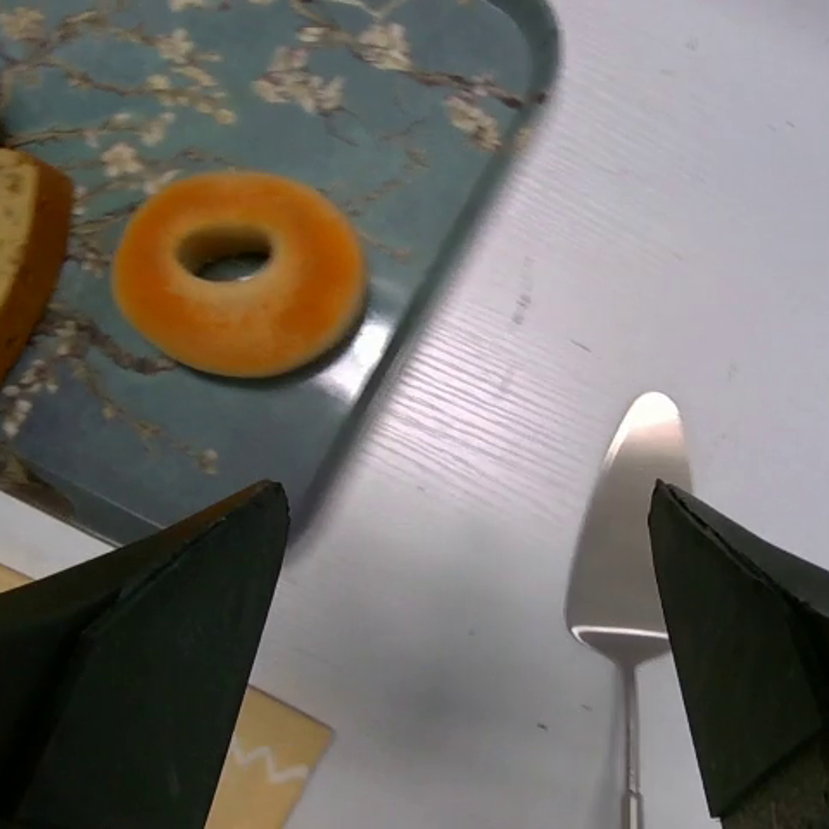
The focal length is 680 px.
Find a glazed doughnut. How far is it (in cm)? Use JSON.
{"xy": [266, 323], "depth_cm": 25.9}
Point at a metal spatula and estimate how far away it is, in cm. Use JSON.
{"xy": [612, 605], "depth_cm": 30.7}
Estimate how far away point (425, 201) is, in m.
0.307
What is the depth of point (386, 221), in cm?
30.4
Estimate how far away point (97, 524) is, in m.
0.282
